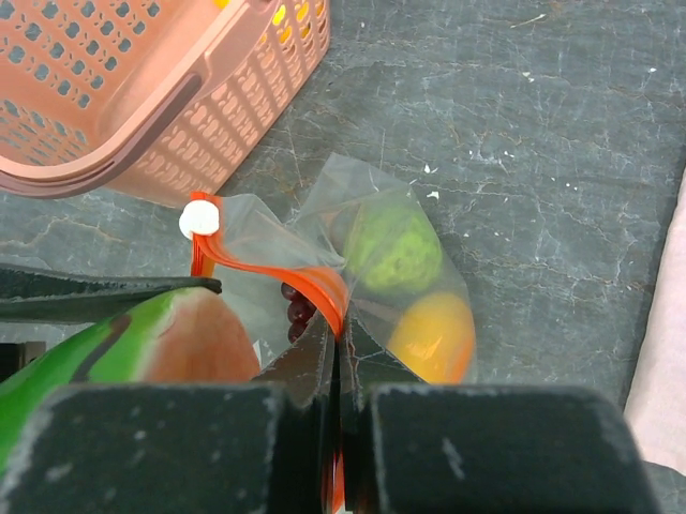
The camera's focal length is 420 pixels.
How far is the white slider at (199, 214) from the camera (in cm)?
16.3
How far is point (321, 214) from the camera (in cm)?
38.0
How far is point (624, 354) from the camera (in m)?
0.348
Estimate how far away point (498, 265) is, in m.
0.366
